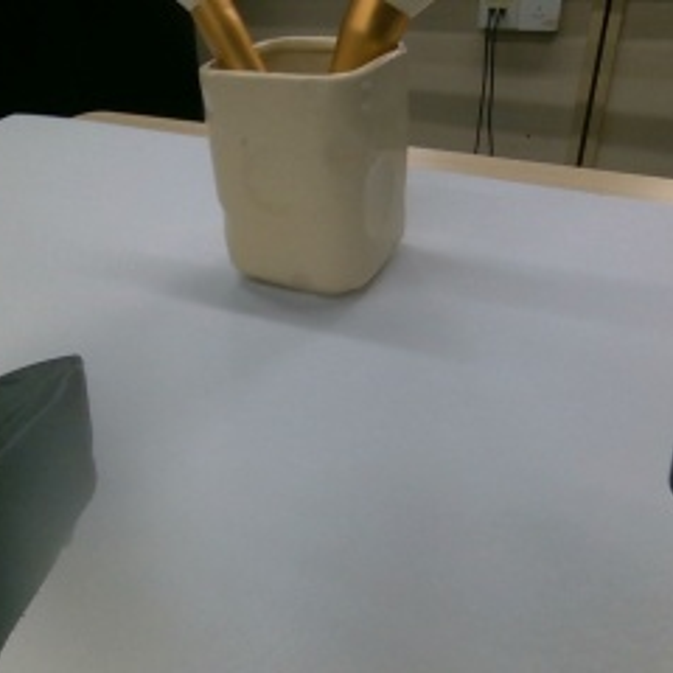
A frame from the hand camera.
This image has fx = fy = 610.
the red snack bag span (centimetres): red snack bag not visible
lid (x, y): no lid in view
cup position in the image: (307, 158)
